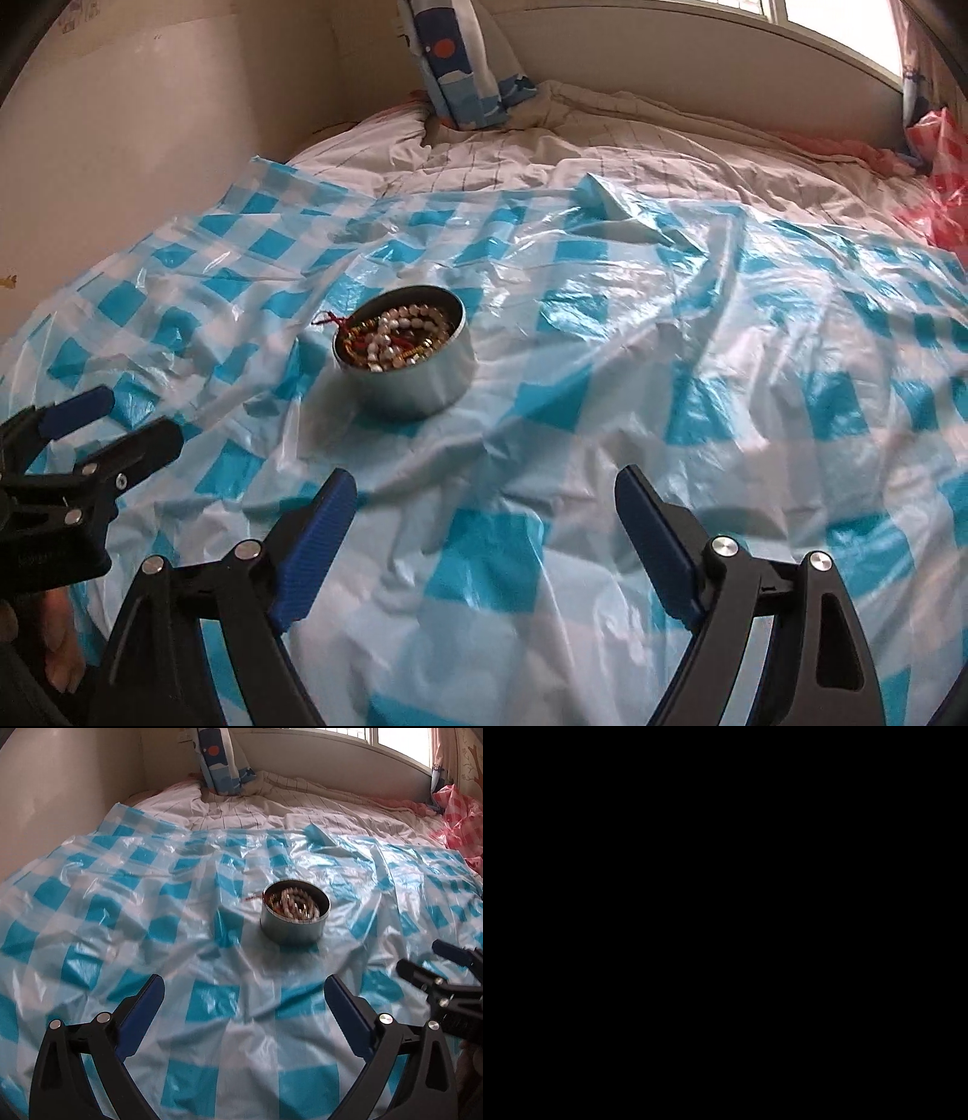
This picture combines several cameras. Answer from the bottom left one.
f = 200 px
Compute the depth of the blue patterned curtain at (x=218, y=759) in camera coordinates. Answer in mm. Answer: roughly 671 millimeters
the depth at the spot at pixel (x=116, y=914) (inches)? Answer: roughly 10.5 inches
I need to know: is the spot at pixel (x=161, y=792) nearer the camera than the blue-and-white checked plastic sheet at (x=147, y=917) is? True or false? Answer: false
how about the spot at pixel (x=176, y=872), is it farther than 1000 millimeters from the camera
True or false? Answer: false
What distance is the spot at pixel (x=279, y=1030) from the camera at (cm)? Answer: roughly 18.0 centimeters
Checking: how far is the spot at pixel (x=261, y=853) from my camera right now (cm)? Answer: roughly 46.8 centimeters
